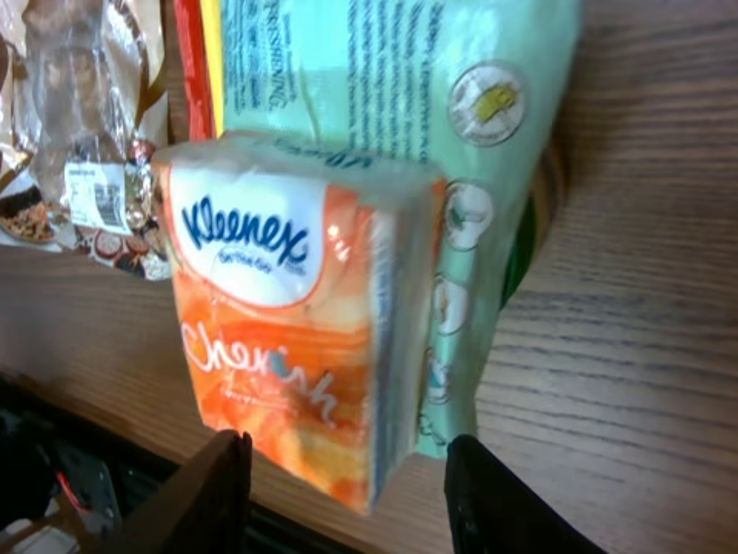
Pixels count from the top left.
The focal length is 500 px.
> What's the camera's distance to the spot at 166,468?
a. 7.3 in
b. 30.2 in
c. 14.8 in
c
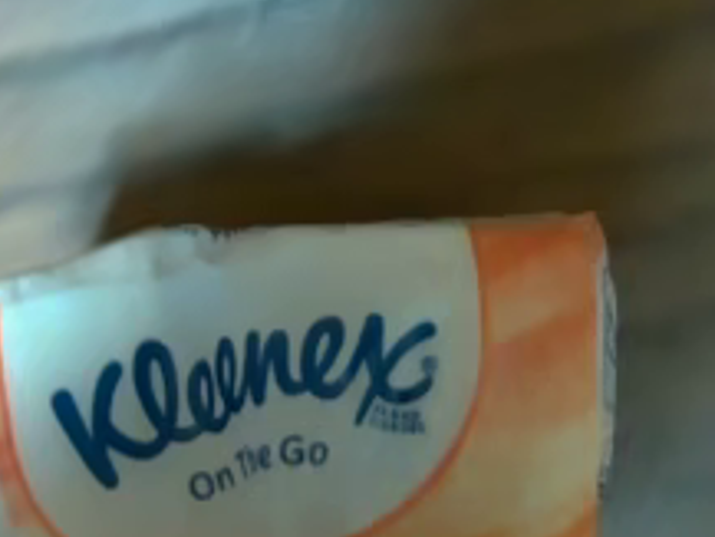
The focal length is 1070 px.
> What's the camera's distance to the spot at 294,24?
a. 5.5 in
b. 7.7 in
c. 3.9 in
d. 10.8 in
c
